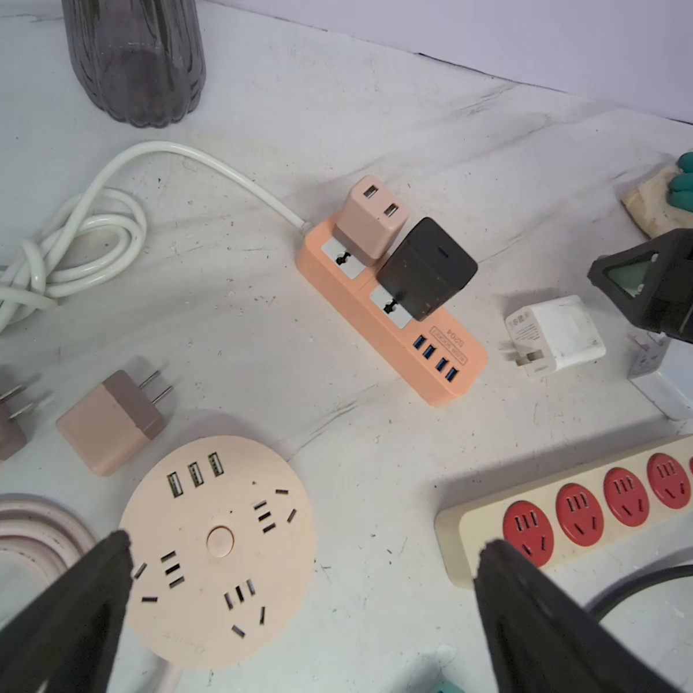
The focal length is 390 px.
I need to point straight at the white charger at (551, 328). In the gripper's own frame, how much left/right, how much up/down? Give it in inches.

7.6 inches right, 1.7 inches down

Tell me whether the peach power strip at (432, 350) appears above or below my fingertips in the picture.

Above

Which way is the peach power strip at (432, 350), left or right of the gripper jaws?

Right

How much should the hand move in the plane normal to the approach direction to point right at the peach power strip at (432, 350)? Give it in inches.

3.5 inches right, 1.8 inches down

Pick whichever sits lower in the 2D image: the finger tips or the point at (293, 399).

The finger tips

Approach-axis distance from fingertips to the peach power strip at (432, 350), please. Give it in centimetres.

18.9 centimetres

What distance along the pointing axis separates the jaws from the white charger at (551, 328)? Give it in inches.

8.7 inches

